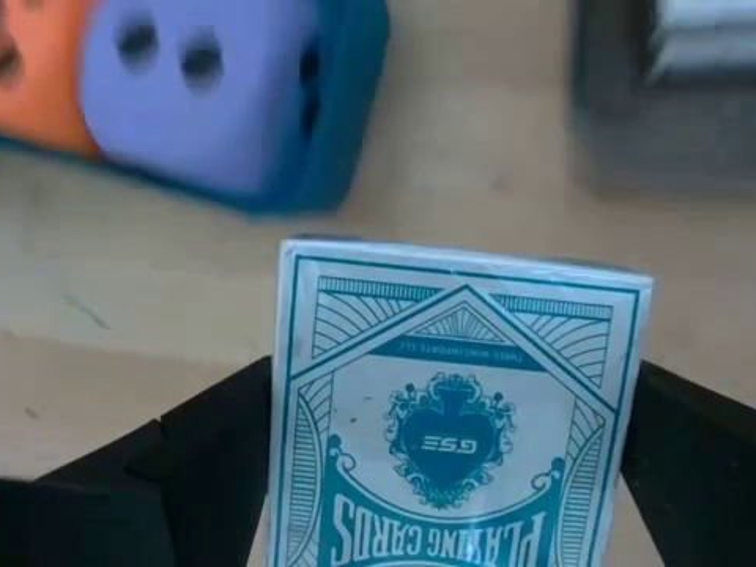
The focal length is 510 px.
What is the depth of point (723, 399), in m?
0.08
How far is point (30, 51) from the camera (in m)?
0.18
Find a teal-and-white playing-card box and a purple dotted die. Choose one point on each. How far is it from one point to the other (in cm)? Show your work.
Teal-and-white playing-card box: pixel (459, 353), depth ~ 8.9 cm
Purple dotted die: pixel (192, 88), depth ~ 17.2 cm
Gap across the image ~ 11.2 cm
Depth gap = 17.2 - 8.9 = 8.3 cm
Straight-line distance = sqrt(gap across the image**2 + depth gap**2) = sqrt(11.2**2 + 8.3**2) = 13.9 cm
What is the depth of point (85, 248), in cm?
28.0
